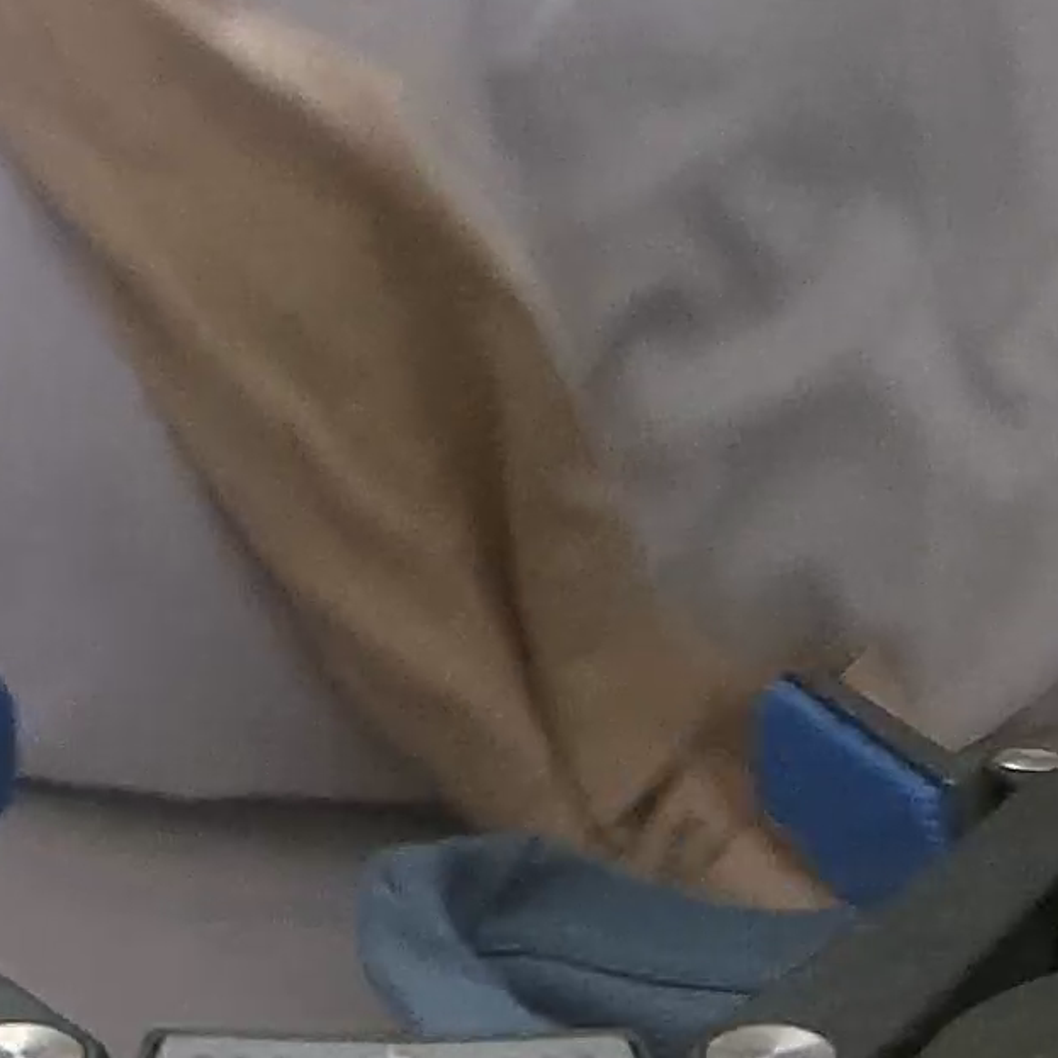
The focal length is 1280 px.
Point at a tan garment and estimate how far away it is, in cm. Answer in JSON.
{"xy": [333, 347], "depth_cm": 23.1}
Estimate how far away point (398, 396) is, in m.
0.235
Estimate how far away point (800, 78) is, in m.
0.288
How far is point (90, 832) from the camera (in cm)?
24.9
